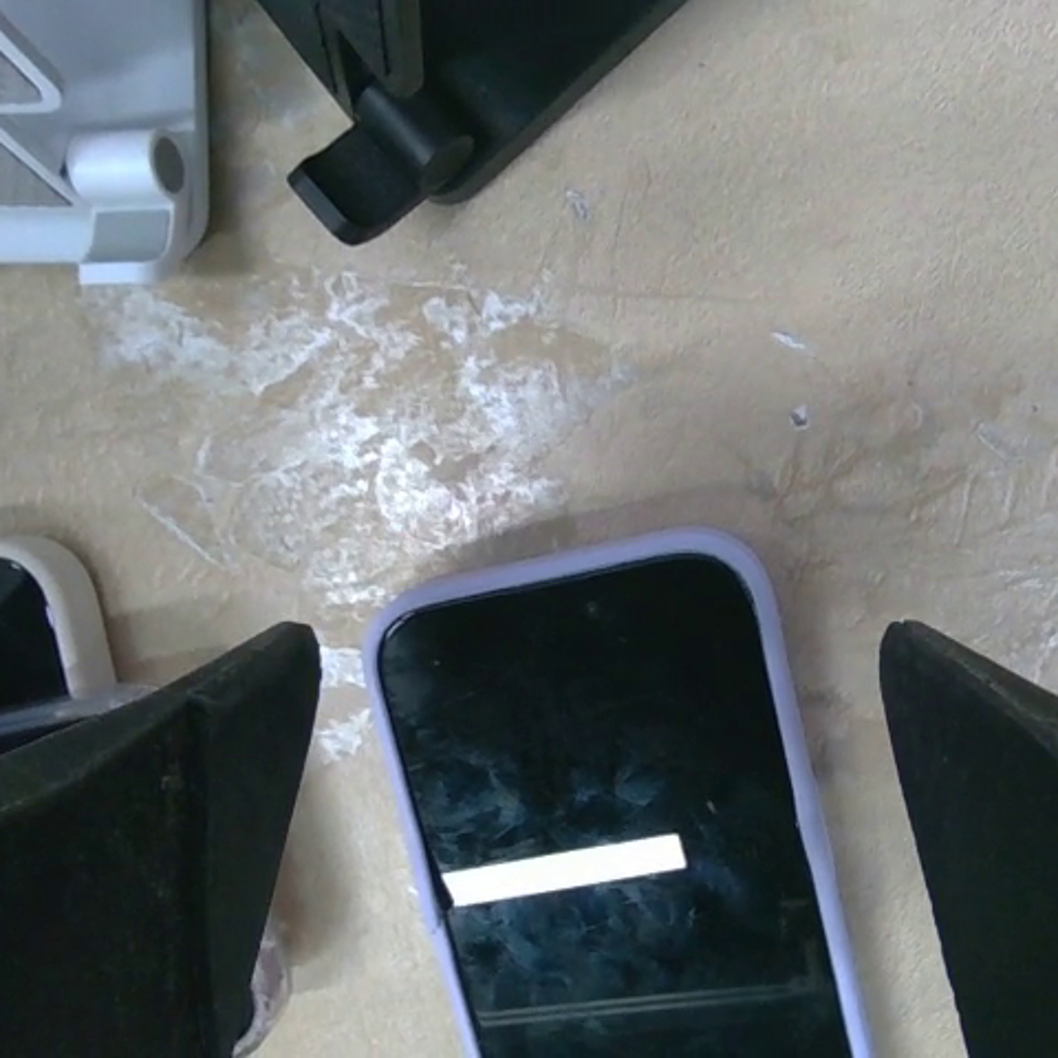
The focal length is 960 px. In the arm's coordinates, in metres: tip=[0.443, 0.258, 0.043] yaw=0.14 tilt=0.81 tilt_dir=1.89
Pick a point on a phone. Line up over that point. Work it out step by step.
Phone: at (580, 682)
Spot straight below the gripper: (618, 621)
Error right in the picture ≈ -0.007 m
Error up in the picture ≈ -0.011 m
Picture right, in the arm's axes = (cos(yaw), sin(yaw)) = (cos(0.14), sin(0.14)) = (0.990, 0.140)
Picture up, in the arm's axes = (-sin(yaw), cos(yaw)) = (-0.140, 0.990)
Move = error right × picture right + error up × picture up = -0.007 × (0.990, 0.140) + (-0.011) × (-0.140, 0.990) = (-0.005, -0.012) m
Target = tip + move = (0.443, 0.258) + (-0.005, -0.012) = (0.438, 0.246) m
Length of the move = √((-0.005)² + (-0.012)²) = 0.013 m
Lined up already (within 0.02 m)? 0.013 < 0.02, so yes
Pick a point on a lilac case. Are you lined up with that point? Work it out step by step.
Lilac case: at (684, 541)
Spot straight below the gripper: (618, 621)
Error right in the picture ≈ 0.011 m
Error up in the picture ≈ 0.014 m
Picture right, in the arm's axes = (cos(yaw), sin(yaw)) = (cos(0.14), sin(0.14)) = (0.990, 0.140)
Picture up, in the arm's axes = (-sin(yaw), cos(yaw)) = (-0.140, 0.990)
Move = error right × picture right + error up × picture up = 0.011 × (0.990, 0.140) + 0.014 × (-0.140, 0.990) = (0.009, 0.015) m
Target = tip + move = (0.443, 0.258) + (0.009, 0.015) = (0.452, 0.273) m
Length of the move = √(0.009² + 0.015²) = 0.017 m
Lined up (within 0.02 m)? 0.017 < 0.02, so yes
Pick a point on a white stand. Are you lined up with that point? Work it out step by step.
White stand: at (3, 111)
Spot straight below the gripper: (618, 621)
Error right in the picture ≈ -0.088 m
Error up in the picture ≈ 0.081 m
Picture right, in the arm's axes = (cos(yaw), sin(yaw)) = (cos(0.14), sin(0.14)) = (0.990, 0.140)
Picture up, in the arm's axes = (-sin(yaw), cos(yaw)) = (-0.140, 0.990)
Move = error right × picture right + error up × picture up = -0.088 × (0.990, 0.140) + 0.081 × (-0.140, 0.990) = (-0.098, 0.068) m
Target = tip + move = (0.443, 0.258) + (-0.098, 0.068) = (0.345, 0.326) m
Length of the move = √((-0.098)² + 0.068²) = 0.119 m
Lined up (within 0.02 m)? 0.119 ≥ 0.02, so no
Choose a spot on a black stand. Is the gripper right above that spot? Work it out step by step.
Black stand: at (457, 76)
Spot straight below the gripper: (618, 621)
Error right in the picture ≈ -0.026 m
Error up in the picture ≈ 0.092 m
Picture right, in the arm's axes = (cos(yaw), sin(yaw)) = (cos(0.14), sin(0.14)) = (0.990, 0.140)
Picture up, in the arm's axes = (-sin(yaw), cos(yaw)) = (-0.140, 0.990)
Move = error right × picture right + error up × picture up = -0.026 × (0.990, 0.140) + 0.092 × (-0.140, 0.990) = (-0.039, 0.087) m
Target = tip + move = (0.443, 0.258) + (-0.039, 0.087) = (0.404, 0.345) m
Length of the move = √((-0.039)² + 0.087²) = 0.095 m
Lined up (within 0.02 m)? 0.095 ≥ 0.02, so no
